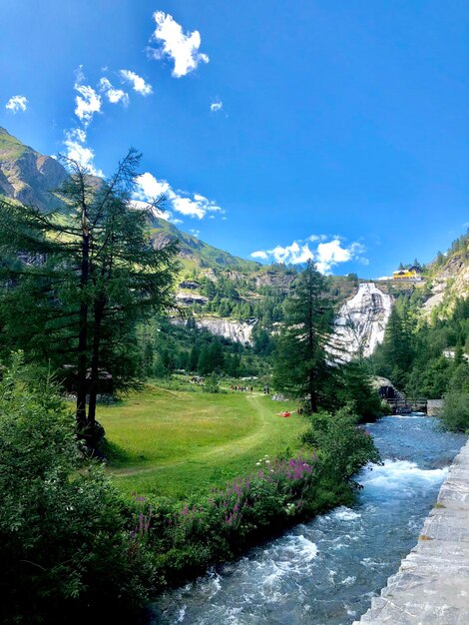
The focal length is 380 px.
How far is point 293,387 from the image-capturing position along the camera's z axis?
32750 mm

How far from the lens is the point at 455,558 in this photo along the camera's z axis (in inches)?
187

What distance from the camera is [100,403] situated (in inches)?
1355

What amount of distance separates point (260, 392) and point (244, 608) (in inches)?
2393

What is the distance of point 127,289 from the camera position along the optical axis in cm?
1582

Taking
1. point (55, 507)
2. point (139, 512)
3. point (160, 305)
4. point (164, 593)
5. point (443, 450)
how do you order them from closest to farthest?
point (55, 507), point (164, 593), point (139, 512), point (160, 305), point (443, 450)

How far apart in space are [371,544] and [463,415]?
2864cm

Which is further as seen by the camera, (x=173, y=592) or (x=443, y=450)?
(x=443, y=450)

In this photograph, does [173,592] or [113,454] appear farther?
[113,454]

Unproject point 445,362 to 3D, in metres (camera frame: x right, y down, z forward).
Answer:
(38.35, 9.16, 69.25)

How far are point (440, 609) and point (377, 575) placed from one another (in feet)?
25.3

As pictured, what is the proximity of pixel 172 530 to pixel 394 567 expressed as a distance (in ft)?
20.5

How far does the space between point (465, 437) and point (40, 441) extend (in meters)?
35.7

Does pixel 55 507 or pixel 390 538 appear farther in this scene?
pixel 390 538

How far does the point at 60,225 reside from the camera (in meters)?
17.3

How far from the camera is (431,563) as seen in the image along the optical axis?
473cm

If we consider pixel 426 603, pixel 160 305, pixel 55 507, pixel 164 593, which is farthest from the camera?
pixel 160 305

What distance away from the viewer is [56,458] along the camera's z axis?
6410 mm

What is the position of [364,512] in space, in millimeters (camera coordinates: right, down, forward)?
(5123, 7871, 14992)

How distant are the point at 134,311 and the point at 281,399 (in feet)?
120

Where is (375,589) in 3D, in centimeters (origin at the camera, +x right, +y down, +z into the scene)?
(351, 689, 948)

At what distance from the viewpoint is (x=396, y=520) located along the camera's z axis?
1407 centimetres

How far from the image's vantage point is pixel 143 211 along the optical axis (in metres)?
17.7
